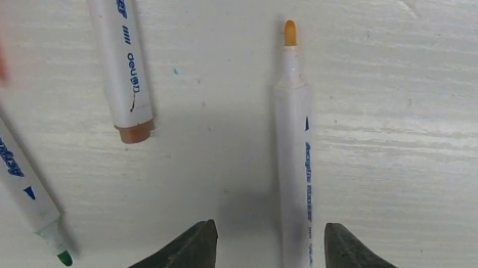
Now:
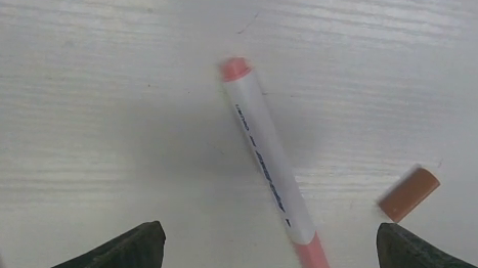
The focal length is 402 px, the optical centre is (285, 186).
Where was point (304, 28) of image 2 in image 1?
out of view
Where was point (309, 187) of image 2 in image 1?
out of view
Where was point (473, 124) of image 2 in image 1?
out of view
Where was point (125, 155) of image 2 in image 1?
out of view
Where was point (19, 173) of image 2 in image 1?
out of view
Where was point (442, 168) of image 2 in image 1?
out of view
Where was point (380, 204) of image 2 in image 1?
out of view
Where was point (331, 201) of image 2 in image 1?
out of view
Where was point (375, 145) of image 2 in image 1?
out of view
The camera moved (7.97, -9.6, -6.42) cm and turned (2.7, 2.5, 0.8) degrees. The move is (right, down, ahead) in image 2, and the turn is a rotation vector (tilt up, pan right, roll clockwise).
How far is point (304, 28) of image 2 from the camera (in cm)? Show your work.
Same point in image 1: out of view, so can't triangulate
Estimated depth: about 16.8 cm
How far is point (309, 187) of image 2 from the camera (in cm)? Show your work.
Same point in image 1: out of view, so can't triangulate
Estimated depth: about 19.7 cm
